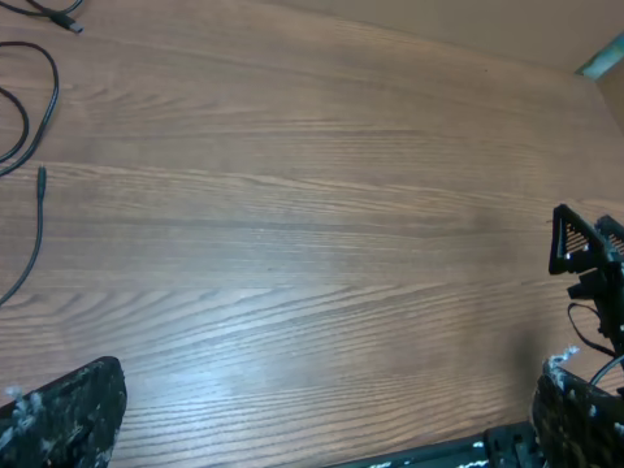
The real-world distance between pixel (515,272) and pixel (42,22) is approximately 781 millimetres.
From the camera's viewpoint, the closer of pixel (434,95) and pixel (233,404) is pixel (233,404).
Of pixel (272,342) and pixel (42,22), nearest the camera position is pixel (272,342).
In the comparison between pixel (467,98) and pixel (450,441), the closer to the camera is pixel (450,441).
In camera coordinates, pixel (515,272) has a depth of 668 millimetres.
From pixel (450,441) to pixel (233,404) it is 273 millimetres.
